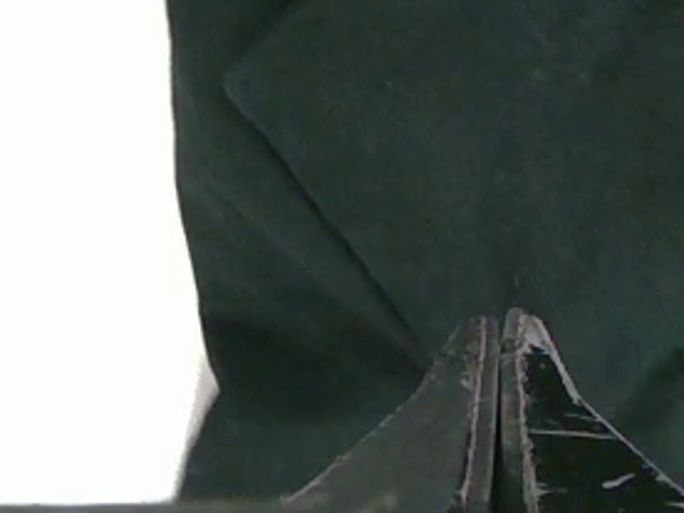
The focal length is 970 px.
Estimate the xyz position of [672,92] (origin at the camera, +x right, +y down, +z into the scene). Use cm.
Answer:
(7.2, -3.6, 20.2)

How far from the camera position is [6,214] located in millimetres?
211

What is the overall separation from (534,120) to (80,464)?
0.126m

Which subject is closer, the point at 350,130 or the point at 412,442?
the point at 412,442

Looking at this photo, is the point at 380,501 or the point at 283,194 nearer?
the point at 380,501

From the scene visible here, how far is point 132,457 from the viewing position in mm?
228

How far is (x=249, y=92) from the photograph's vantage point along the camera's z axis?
196mm

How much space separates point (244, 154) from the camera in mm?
203

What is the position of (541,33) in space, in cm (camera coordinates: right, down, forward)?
(4.1, -4.6, 19.6)

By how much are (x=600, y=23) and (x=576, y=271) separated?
0.179 ft

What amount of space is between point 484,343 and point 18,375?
0.418 feet

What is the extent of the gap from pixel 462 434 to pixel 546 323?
122mm

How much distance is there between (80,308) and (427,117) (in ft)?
0.277

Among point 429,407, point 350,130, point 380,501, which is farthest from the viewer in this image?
point 350,130

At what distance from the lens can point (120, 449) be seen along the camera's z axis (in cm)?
22.7

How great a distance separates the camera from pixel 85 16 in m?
0.200

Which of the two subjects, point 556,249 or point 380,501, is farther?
point 556,249

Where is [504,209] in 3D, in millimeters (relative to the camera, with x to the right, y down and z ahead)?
(35, -10, 207)

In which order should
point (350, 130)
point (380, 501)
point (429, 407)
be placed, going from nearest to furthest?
point (380, 501), point (429, 407), point (350, 130)

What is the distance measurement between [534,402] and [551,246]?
4.34 inches

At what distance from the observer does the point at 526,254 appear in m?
0.210

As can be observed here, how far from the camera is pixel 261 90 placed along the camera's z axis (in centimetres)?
19.6

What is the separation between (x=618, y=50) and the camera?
0.199 m
